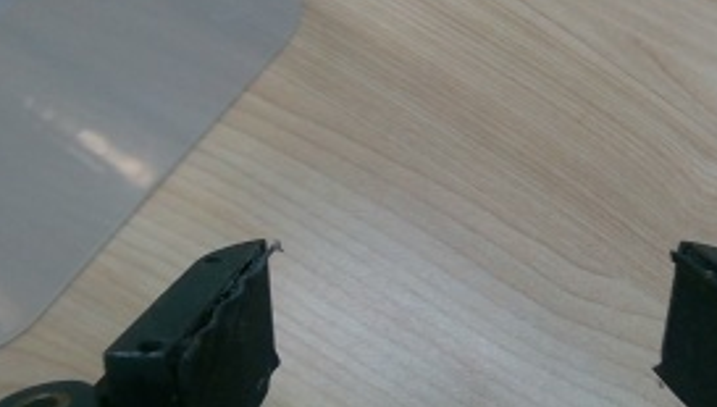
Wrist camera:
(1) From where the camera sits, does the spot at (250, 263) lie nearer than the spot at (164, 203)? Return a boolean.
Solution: True
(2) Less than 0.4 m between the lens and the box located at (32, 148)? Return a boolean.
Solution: True
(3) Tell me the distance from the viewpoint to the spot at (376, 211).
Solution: 0.192 m.
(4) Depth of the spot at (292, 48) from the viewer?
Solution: 0.218 m.
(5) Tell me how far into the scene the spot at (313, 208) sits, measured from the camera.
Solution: 0.192 m.
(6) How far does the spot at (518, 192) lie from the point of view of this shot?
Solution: 0.194 m.
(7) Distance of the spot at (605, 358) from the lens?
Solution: 0.171 m.
